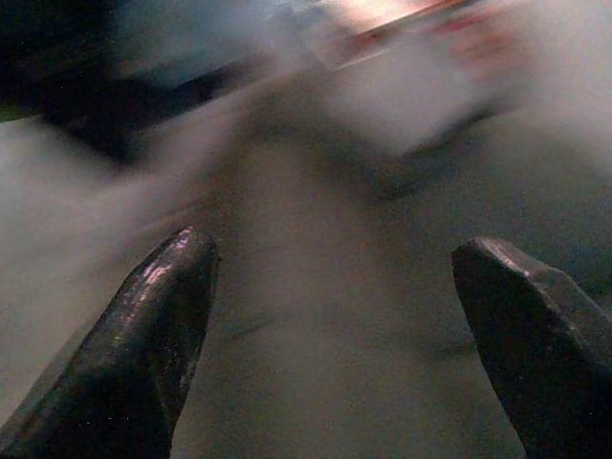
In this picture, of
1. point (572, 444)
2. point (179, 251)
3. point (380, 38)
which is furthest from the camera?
point (380, 38)

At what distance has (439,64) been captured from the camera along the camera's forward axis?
1016 mm

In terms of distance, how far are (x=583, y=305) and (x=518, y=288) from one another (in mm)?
11

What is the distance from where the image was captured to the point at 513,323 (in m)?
0.075

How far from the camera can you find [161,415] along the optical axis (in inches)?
2.55

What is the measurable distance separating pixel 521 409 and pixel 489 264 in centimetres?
2.9

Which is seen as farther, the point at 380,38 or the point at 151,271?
the point at 380,38

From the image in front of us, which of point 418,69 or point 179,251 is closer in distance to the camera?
point 179,251

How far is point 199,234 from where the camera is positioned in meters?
0.099

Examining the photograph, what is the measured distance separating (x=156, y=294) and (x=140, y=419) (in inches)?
0.80

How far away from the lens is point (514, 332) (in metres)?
0.075

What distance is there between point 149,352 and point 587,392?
6.9 cm

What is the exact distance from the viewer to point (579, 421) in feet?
0.198

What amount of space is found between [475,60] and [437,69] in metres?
0.117

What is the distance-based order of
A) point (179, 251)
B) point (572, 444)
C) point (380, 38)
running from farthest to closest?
point (380, 38), point (179, 251), point (572, 444)

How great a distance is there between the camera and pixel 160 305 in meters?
0.068

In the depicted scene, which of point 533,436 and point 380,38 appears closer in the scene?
point 533,436

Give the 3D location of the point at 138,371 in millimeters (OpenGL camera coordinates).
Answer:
(-26, -22, -59)

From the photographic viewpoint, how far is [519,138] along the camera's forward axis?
1.001 meters

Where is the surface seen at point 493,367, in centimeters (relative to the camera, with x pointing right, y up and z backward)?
(4.1, -3.0, -8.3)

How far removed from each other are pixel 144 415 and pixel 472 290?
74mm

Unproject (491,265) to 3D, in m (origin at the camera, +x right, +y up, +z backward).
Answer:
(0.040, -0.008, -0.083)

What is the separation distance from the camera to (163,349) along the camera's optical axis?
0.066 m
